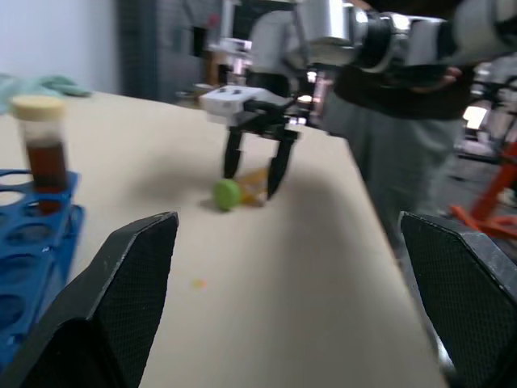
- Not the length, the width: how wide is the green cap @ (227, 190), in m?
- That'd be about 0.029 m.
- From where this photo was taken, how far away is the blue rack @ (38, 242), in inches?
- That's 7.9 in.
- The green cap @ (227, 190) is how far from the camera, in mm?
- Approximately 339 mm.
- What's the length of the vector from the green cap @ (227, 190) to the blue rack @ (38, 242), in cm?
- They're about 17.9 cm apart.
